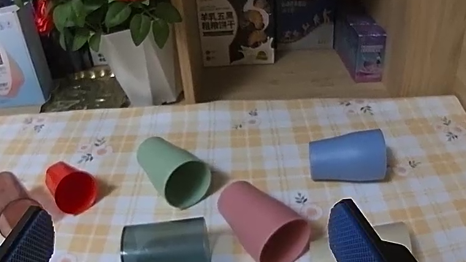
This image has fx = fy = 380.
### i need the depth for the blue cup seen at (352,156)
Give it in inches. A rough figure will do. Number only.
18

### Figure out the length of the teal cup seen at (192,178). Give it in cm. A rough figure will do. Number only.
12

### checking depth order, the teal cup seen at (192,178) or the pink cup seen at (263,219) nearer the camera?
pink cup

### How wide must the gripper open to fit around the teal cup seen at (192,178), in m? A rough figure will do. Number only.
0.06

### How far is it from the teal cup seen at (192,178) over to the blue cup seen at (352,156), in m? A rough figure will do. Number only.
0.22

